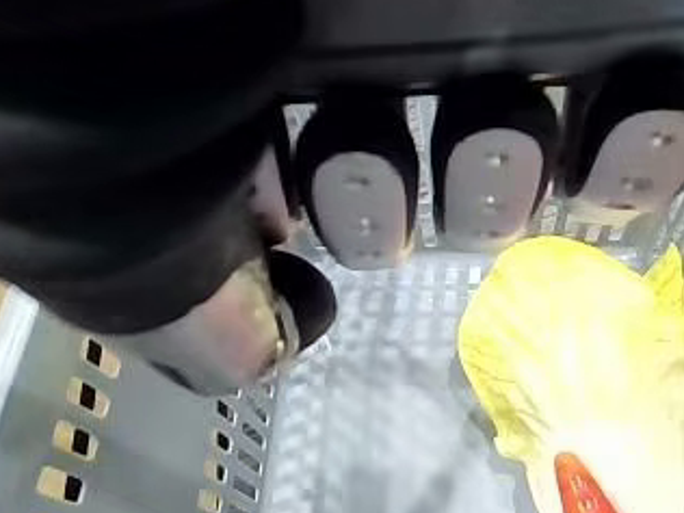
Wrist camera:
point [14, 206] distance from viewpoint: 6 centimetres
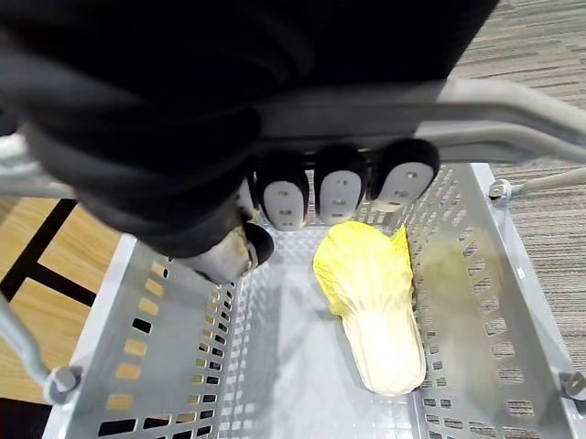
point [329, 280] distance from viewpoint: 30 centimetres
